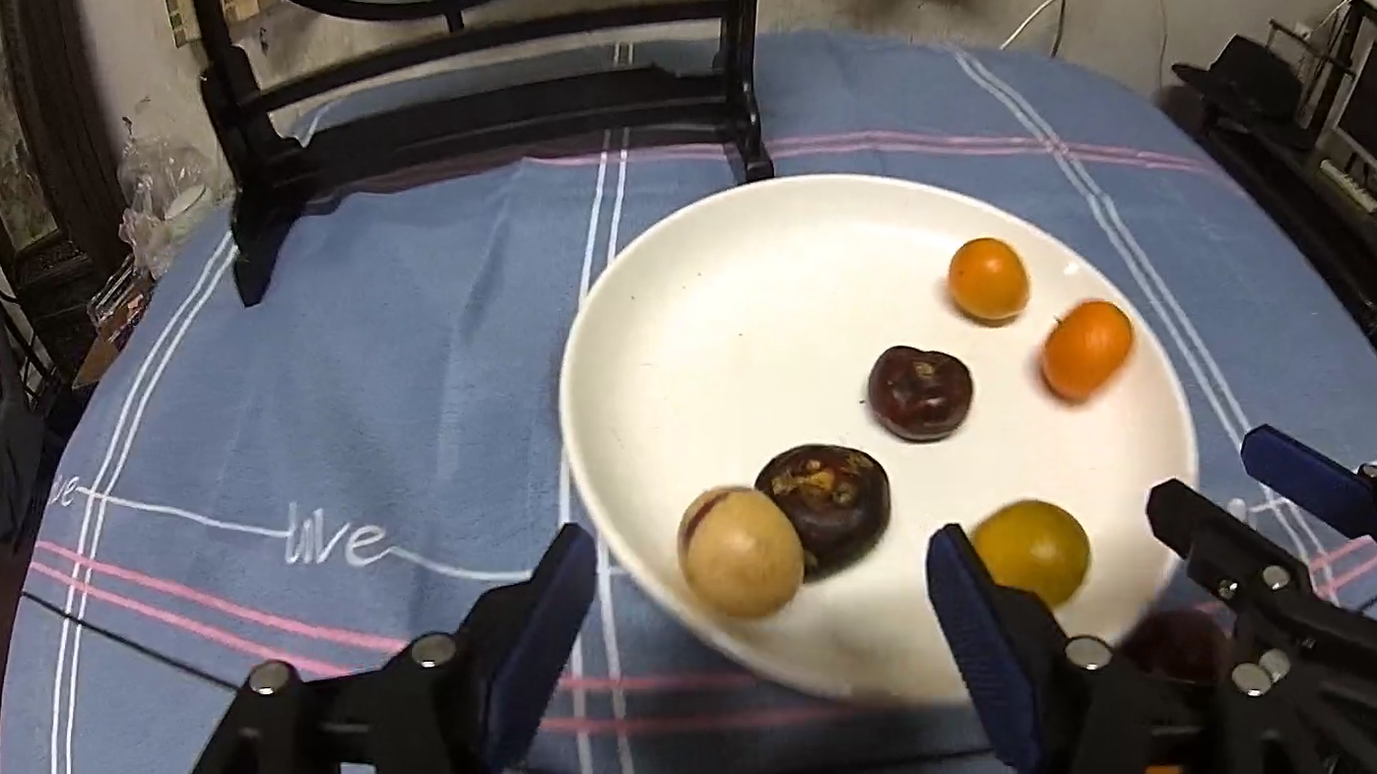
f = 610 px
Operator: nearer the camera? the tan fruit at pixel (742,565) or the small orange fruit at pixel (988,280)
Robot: The tan fruit.
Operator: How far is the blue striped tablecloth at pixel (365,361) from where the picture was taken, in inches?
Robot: 9.8 inches.
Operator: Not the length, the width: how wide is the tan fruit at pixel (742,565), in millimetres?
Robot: 33 millimetres.
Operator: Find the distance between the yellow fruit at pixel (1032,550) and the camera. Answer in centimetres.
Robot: 16.6 centimetres.
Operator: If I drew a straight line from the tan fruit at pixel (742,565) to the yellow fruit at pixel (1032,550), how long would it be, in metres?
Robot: 0.089 metres.
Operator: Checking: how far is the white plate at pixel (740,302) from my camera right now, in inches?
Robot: 10.7 inches.
